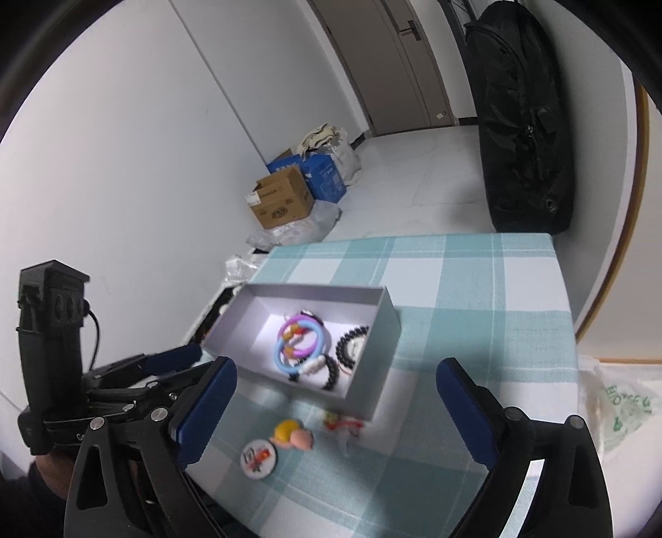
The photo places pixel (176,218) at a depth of thirty-six inches.
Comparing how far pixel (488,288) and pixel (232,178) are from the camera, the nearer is pixel (488,288).
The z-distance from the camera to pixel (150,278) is thirty-three inches.
